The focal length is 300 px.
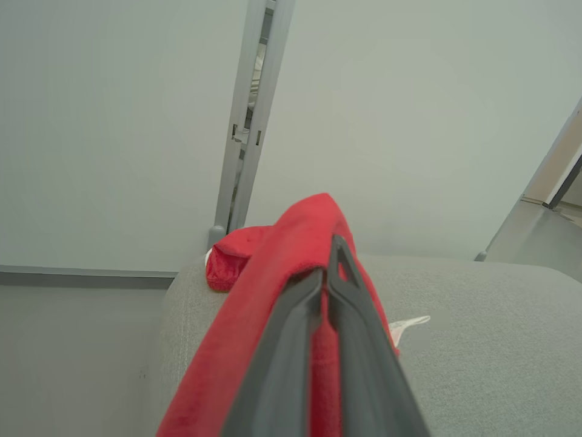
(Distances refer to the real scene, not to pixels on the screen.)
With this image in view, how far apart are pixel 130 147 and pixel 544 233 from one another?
317.1 centimetres

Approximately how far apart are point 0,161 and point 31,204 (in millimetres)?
105

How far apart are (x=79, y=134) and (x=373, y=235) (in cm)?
81.4

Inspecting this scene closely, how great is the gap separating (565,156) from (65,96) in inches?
163.21

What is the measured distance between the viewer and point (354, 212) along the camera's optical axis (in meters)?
0.902

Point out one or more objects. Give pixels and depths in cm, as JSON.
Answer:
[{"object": "seat", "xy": [502, 340], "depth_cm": 45.2}]

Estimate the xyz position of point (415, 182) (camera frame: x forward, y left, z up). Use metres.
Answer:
(0.897, -0.387, 0.110)

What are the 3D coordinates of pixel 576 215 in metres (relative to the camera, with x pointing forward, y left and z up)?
(3.333, -3.526, 0.033)

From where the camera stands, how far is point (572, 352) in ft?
1.541

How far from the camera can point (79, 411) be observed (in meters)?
0.553

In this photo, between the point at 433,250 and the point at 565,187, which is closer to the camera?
the point at 433,250

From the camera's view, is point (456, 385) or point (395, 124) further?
point (395, 124)

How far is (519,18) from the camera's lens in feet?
2.302

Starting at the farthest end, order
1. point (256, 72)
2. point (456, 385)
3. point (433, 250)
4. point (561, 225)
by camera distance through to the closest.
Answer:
point (561, 225), point (433, 250), point (256, 72), point (456, 385)

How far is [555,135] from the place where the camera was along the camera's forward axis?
0.918 metres

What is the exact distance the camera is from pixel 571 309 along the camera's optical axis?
608mm

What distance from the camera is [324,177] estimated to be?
81.9 cm

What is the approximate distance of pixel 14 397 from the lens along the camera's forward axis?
543mm
